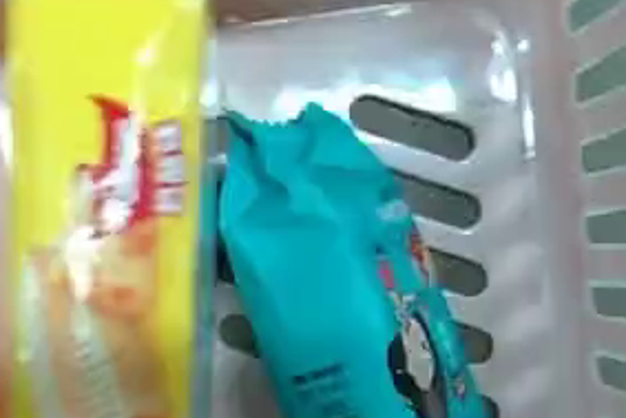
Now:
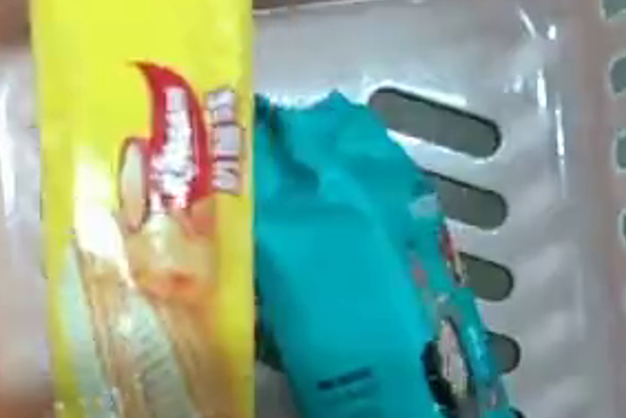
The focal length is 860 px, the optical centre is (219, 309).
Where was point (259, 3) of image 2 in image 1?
[245, 19]
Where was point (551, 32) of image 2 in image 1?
[522, 43]
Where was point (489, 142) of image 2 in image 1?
[464, 146]
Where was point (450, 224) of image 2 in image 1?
[423, 224]
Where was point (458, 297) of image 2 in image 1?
[428, 295]
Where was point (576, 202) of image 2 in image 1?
[544, 203]
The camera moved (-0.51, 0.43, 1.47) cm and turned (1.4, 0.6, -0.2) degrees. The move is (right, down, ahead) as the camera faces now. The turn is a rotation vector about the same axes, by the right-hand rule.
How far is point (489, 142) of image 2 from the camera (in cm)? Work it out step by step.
Same point in image 1: (464, 146)
Lens distortion: small
Without the rotation = (464, 146) rotated by (-1.4, -0.6, 0.2) degrees = (454, 169)
Parallax in x = 454 - 489 = -35 px
Pixels from centre = 454 - 219 = 235 px
Depth = (focal length * move right - pixels from centre * move ahead) / parallax = (860 * (-0.51) - 235 * 1.47) / (-35) = (-438.6 - 345.45) / (-35) = -784.05 / (-35) = 22.4 cm
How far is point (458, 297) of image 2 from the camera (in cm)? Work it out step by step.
Same point in image 1: (428, 295)
Lens distortion: small
Without the rotation = (428, 295) rotated by (-1.4, -0.6, 0.2) degrees = (418, 317)
Parallax in x = 418 - 458 = -40 px
Pixels from centre = 418 - 219 = 199 px
Depth = (focal length * move right - pixels from centre * move ahead) / parallax = (860 * (-0.51) - 199 * 1.47) / (-40) = (-438.6 - 292.53) / (-40) = -731.13 / (-40) = 18.3 cm
